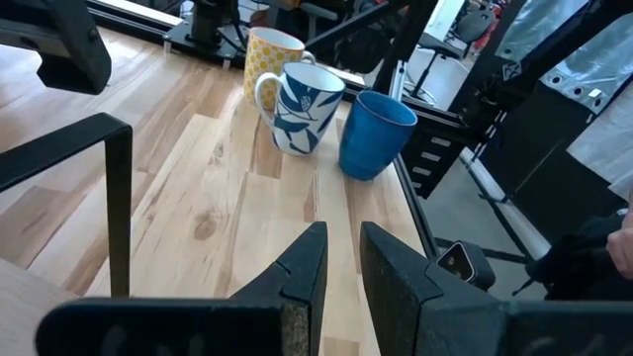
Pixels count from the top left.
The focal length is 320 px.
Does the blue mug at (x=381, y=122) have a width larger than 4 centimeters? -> yes
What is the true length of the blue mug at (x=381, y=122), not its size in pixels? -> 12.4 centimeters
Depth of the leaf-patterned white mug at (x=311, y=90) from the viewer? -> 38.5 centimeters
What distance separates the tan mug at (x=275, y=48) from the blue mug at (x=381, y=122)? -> 19.8 centimeters
